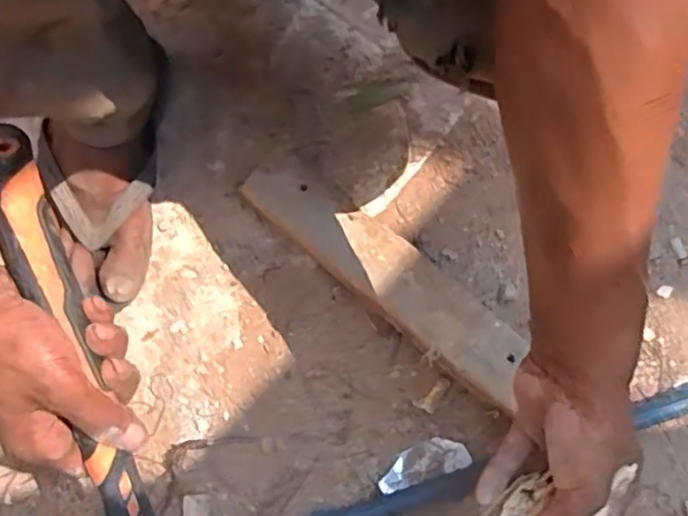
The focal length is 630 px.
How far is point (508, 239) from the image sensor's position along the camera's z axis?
0.573m

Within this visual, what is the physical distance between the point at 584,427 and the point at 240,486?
29.0cm

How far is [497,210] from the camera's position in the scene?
1.901 ft

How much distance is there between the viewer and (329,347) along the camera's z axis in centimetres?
54.7

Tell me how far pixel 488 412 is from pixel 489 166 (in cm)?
21.9

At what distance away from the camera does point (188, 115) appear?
1.948 feet

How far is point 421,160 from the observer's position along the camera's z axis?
1.913 feet

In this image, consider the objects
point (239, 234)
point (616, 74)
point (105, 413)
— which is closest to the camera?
point (616, 74)

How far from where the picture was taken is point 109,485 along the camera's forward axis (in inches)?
14.39

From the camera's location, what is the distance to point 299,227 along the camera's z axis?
20.84 inches

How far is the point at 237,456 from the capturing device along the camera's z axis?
518 mm

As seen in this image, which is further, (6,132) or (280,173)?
(280,173)

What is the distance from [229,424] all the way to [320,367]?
3.61 inches

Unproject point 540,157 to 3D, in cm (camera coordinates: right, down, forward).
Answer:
(9.6, -4.8, 31.9)

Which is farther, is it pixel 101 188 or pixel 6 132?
pixel 101 188

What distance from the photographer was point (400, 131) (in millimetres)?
592

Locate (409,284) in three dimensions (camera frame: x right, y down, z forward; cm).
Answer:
(5.3, 2.3, 51.5)

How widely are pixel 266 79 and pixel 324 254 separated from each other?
18.1cm

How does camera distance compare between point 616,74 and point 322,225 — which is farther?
point 322,225

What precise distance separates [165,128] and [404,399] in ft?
1.075

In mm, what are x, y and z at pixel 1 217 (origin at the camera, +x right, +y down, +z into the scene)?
(-197, -23, 360)

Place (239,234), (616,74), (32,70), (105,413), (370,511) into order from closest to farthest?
(616,74) < (32,70) < (105,413) < (370,511) < (239,234)

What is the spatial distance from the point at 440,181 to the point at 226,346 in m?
0.241
